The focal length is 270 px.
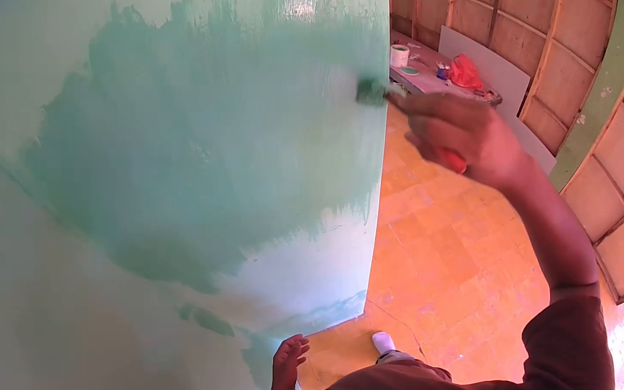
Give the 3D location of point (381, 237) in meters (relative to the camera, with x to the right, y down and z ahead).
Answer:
(0.467, 0.281, 1.718)

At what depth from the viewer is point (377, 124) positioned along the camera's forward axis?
368 millimetres

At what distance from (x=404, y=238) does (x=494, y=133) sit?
1.631 m

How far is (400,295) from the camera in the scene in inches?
57.43

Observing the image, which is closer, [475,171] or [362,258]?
[475,171]

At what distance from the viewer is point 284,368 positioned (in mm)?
441

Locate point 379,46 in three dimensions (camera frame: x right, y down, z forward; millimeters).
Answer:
(78, -178, 272)

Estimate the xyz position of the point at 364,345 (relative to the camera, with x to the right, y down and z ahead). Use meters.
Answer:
(0.289, 0.833, 1.290)

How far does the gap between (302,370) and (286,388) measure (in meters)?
0.964

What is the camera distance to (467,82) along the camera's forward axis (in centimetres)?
197.6

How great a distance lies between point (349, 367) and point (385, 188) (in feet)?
4.147

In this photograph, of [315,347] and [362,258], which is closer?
[362,258]

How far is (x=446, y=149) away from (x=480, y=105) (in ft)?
0.182

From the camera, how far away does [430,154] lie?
0.727ft

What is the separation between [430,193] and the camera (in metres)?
1.841

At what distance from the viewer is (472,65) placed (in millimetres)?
2067

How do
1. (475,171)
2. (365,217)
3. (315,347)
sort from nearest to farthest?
1. (475,171)
2. (365,217)
3. (315,347)

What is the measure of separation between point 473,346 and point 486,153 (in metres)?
1.527

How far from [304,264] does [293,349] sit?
20.9 centimetres

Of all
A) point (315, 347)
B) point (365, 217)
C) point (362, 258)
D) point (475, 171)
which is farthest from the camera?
point (315, 347)

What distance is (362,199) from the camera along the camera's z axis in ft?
1.663

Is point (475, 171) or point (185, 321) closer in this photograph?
point (475, 171)

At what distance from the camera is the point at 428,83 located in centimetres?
213.9
